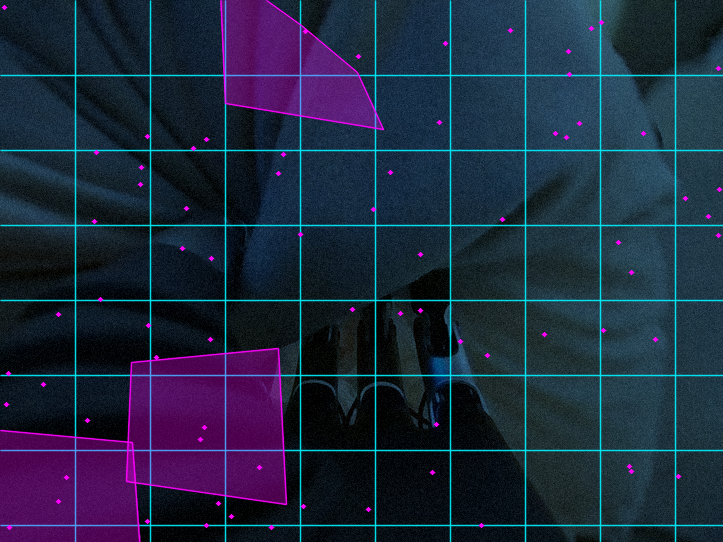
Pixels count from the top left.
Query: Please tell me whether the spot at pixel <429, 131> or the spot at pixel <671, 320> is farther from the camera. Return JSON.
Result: {"result": "spot at pixel <671, 320>"}
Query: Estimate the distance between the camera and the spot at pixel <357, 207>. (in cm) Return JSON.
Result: {"result_cm": 8.4}
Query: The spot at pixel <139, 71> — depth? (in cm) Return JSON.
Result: {"result_cm": 9.0}
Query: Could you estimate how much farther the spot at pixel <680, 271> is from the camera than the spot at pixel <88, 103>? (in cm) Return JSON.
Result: {"result_cm": 29.8}
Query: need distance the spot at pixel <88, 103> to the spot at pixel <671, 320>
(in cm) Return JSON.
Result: {"result_cm": 50.9}
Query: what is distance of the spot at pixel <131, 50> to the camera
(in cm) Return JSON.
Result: {"result_cm": 8.9}
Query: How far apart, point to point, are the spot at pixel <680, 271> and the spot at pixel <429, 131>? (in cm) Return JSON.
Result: {"result_cm": 47.0}
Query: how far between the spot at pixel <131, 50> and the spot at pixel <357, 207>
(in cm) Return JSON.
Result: {"result_cm": 6.8}
